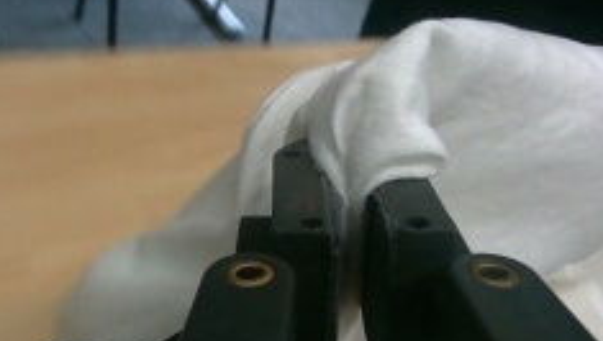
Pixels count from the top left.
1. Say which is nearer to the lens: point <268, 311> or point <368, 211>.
Point <268, 311>.
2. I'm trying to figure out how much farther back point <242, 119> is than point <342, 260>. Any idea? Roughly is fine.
34 centimetres.
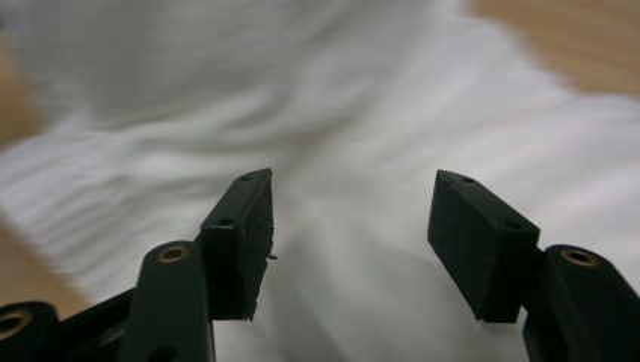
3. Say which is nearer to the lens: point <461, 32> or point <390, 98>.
Point <390, 98>.
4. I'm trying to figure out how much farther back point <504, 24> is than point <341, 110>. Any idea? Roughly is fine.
5 centimetres.
